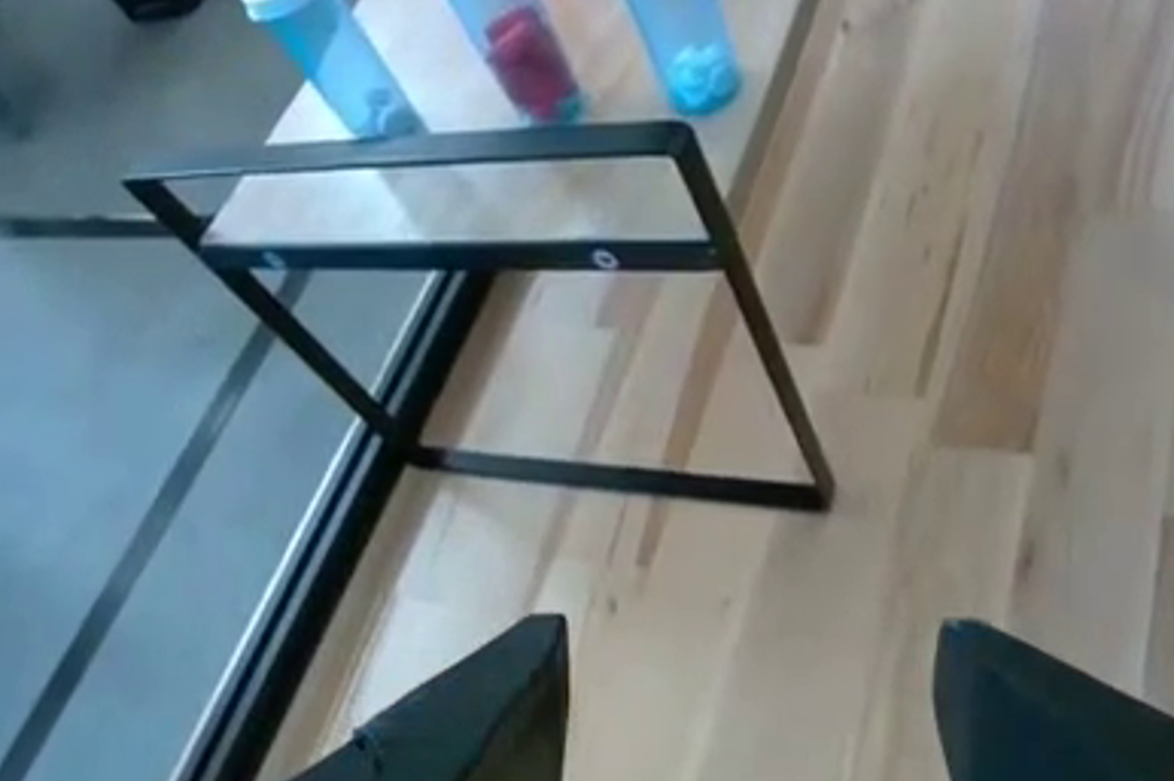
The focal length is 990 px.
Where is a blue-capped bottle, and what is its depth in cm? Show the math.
Pixel: (670, 16)
Endpoints: (639, 33), (717, 0)
Size in the image = √((717 - 639)² + (33 - 0)²) = 85 px
Physical size ≈ 2.3 cm
Distance from the camera = focal length · physical size / size in the image = 990 · 2.3 / 85 = 26.8 cm
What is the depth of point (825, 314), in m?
0.418
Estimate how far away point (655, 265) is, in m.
0.268
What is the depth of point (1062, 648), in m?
0.315
